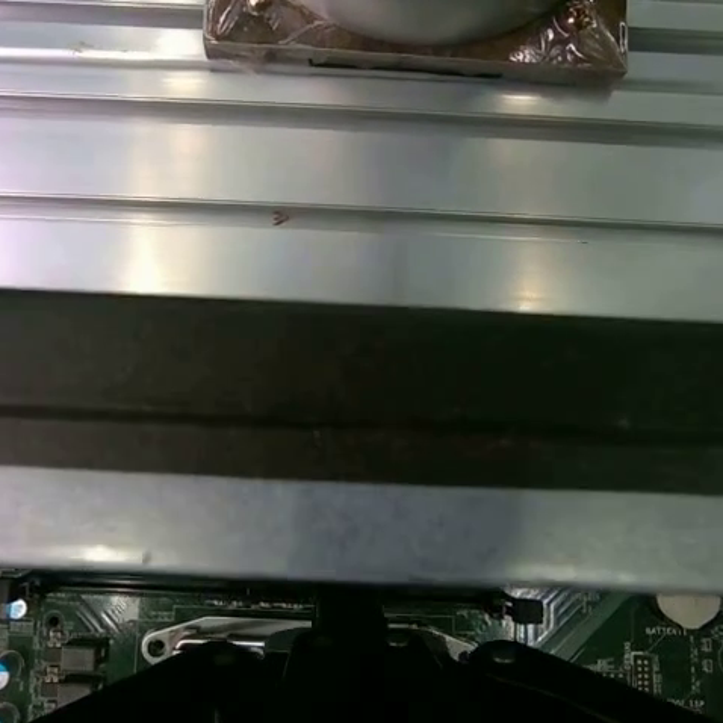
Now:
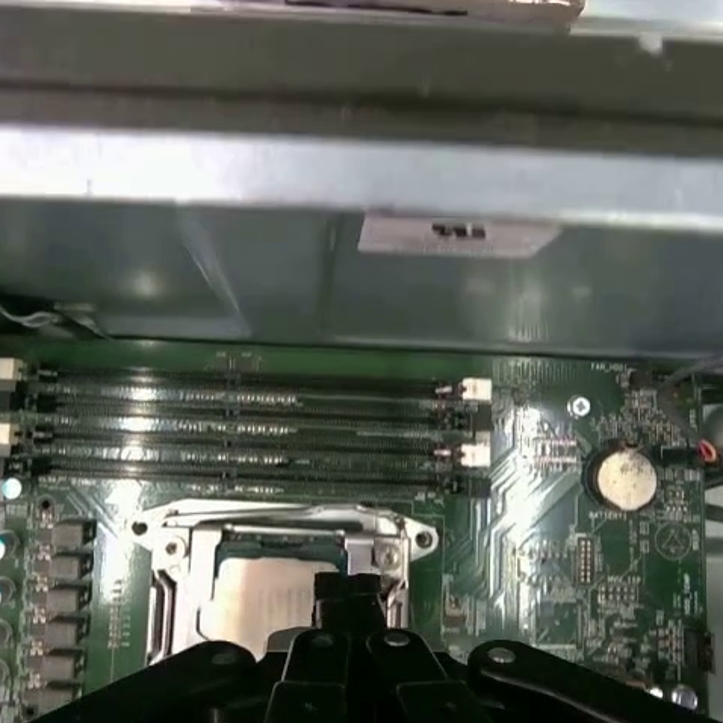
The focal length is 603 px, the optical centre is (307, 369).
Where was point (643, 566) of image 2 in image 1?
[706, 688]
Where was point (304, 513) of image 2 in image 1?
hidden
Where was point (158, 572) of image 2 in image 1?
hidden
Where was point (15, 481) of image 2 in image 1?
[21, 602]
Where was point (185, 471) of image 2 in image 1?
[206, 584]
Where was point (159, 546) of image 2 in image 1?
hidden
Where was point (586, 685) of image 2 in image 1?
on the gripper
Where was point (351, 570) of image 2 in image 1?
hidden
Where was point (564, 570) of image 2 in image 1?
hidden
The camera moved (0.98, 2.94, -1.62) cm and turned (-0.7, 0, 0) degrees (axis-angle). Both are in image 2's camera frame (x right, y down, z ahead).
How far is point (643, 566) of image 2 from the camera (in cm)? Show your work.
In image 1: (706, 688)
Lens distortion: small
Without the rotation = (706, 688) rotated by (0.7, 0, 0) degrees = (703, 679)
Disparity in y = 679 - 566 = 113 px
Pixels from centre = 679 - 369 = 310 px
Depth = (focal length * move down - pixels from centre * move ahead) / disparity = (603 * 2.94 - 310 * (-1.62)) / 113 = (1772.82 - (-502.2)) / 113 = 2275.02 / 113 = 20.1 cm
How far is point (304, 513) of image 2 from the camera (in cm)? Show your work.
In image 1: hidden, so can't triangulate
Depth ~ 19.7 cm
